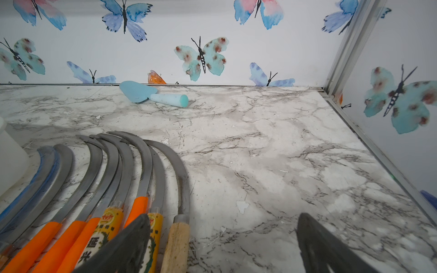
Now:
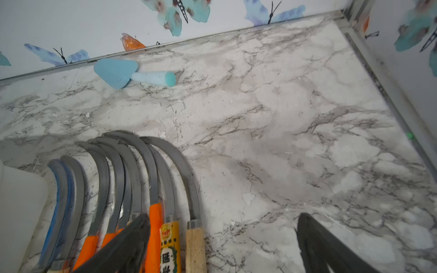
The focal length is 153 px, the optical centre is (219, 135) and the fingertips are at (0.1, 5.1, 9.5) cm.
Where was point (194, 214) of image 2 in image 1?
[183, 210]
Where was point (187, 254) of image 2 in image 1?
[167, 249]
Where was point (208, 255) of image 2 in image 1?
[189, 262]
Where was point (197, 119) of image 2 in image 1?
[200, 134]
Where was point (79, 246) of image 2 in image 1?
[31, 234]
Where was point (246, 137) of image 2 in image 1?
[244, 154]
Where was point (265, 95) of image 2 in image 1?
[263, 126]
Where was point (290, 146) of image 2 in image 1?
[284, 166]
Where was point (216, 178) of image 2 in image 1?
[211, 184]
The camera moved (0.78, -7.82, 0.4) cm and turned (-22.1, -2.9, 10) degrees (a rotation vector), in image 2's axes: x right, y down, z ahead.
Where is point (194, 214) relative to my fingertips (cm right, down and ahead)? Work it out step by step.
Match in image 1: (183, 210)
Lens distortion: small
With the camera's turn undone = (183, 210) rotated by (22.1, 2.9, -10) degrees = (202, 149)
Disparity in y = 149 - 214 = -65 px
Pixels from centre = 149 - 135 = 14 px
Depth = (focal length · move down - pixels from centre · move ahead) / disparity = (153 · (-7.82) - 14 · 0.4) / (-65) = (-1196.46 - 5.6) / (-65) = -1202.06 / (-65) = 18.5 cm
Right of the camera ≈ -3.0 cm
Down from the camera ≈ 8.9 cm
Offset = (right, down, depth) - fingertips = (-3.0, 8.9, 18.5) - (0.1, 5.1, 9.5) = (-3.1, 3.8, 9.0) cm
Would the fingertips close on that exact spot? no
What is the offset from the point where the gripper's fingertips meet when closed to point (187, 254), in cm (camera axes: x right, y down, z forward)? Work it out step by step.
Match in image 1: (167, 249)
Lens distortion: small
With the camera's turn undone = (167, 249) rotated by (22.1, 2.9, -10) degrees = (196, 179)
Disparity in y = 179 - 254 = -75 px
Pixels from centre = 179 - 135 = 44 px
Depth = (focal length · move down - pixels from centre · move ahead) / disparity = (153 · (-7.82) - 44 · 0.4) / (-75) = (-1196.46 - 17.6) / (-75) = -1214.06 / (-75) = 16.2 cm
Right of the camera ≈ -3.4 cm
Down from the camera ≈ 11.8 cm
Offset = (right, down, depth) - fingertips = (-3.4, 11.8, 16.2) - (0.1, 5.1, 9.5) = (-3.5, 6.7, 6.7) cm
Would the fingertips close on that exact spot? no
